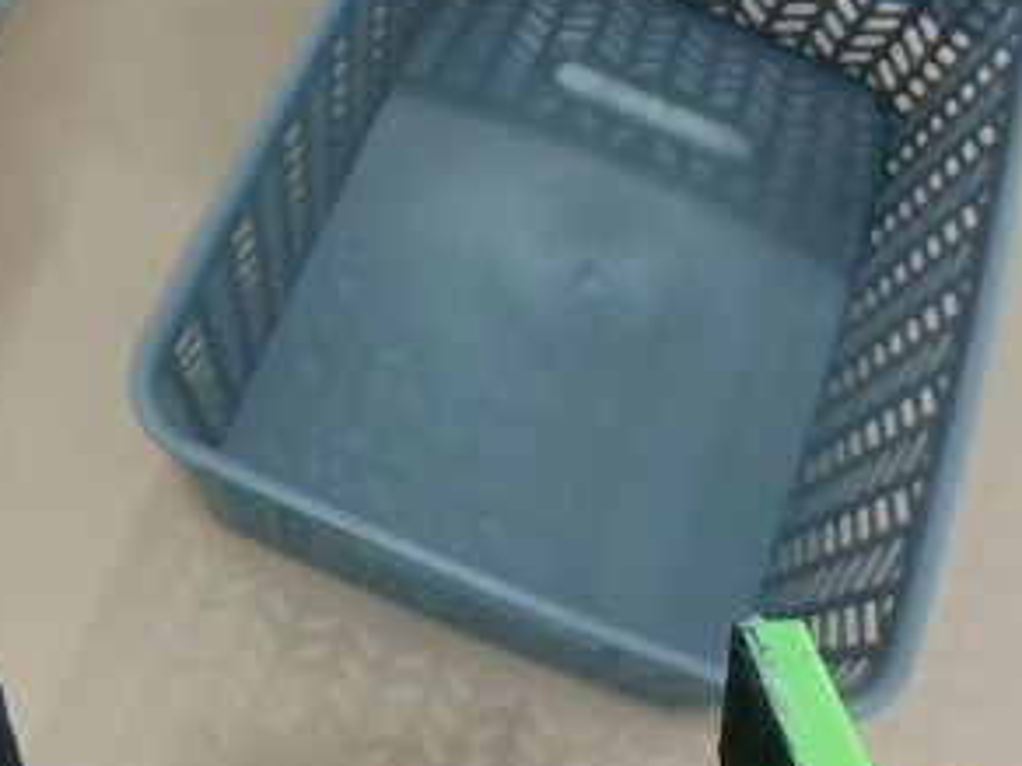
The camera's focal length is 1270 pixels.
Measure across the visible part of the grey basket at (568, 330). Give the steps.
Physical size ≈ 22.1 cm
Edge pixels: (295, 72), (980, 365)
Size in the image = √((980 − 295)² + (365 − 72)²) = 745 px
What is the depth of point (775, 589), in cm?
42.9
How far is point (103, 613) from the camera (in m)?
0.420
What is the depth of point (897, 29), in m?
0.486
